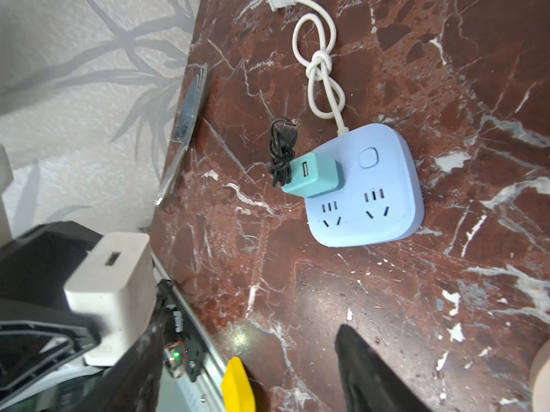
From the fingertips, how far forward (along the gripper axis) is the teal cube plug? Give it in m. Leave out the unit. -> 0.130
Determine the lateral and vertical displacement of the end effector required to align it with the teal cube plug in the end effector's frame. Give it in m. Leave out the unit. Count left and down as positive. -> [-0.055, -0.015]
